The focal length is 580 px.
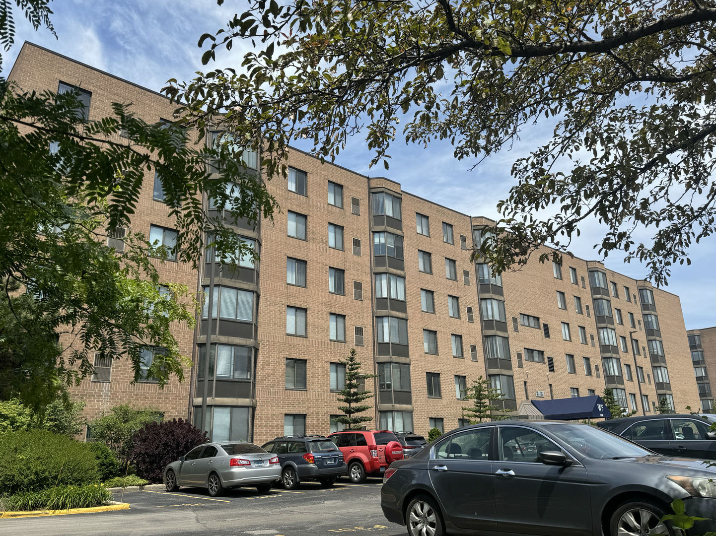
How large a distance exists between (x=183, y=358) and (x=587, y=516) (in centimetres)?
1457

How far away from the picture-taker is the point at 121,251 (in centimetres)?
2528

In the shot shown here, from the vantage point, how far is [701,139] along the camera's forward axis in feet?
31.7

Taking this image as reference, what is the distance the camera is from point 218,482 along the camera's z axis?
16875mm

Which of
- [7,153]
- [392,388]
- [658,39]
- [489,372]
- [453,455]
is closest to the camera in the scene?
[7,153]

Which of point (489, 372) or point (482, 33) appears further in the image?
point (489, 372)

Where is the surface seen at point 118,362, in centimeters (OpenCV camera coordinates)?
(-1014, 401, 2467)

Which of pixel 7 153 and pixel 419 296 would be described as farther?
pixel 419 296

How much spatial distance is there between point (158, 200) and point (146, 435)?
1106cm

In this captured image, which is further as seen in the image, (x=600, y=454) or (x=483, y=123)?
(x=483, y=123)

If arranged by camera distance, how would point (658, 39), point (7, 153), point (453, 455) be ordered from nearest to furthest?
point (7, 153), point (453, 455), point (658, 39)

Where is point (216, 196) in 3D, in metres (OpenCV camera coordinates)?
(-1.09, -0.55, 4.50)

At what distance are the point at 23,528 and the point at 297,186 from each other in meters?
25.7

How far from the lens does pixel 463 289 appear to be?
4241cm

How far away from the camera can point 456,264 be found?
42.7 metres

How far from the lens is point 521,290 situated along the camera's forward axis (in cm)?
4759

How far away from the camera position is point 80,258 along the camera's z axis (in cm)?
819

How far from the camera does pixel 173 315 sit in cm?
1695

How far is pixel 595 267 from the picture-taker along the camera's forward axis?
58844mm

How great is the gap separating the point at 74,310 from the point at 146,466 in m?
13.9

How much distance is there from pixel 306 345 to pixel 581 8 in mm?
25147

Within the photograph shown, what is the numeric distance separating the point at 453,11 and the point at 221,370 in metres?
21.9

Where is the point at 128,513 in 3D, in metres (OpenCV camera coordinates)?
(-5.20, 5.57, 13.19)
